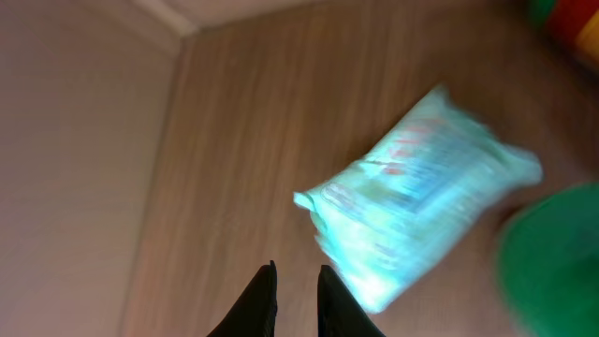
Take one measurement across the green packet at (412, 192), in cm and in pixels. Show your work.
Physical size ≈ 13.2 cm
Edges: (331, 258), (488, 132)
Apparent size = sqrt((488 - 331)^2 + (258 - 132)^2) = 201 px
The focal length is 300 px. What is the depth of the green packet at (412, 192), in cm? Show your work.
Distance = focal length * physical size / apparent size = 300 * 13.2 / 201 = 19.7 cm
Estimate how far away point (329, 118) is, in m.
0.250
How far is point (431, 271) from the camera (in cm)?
19.0
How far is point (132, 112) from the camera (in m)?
0.327
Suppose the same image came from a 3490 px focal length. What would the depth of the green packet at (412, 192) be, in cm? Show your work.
Distance = focal length * physical size / apparent size = 3490 * 13.2 / 201 = 229.2 cm
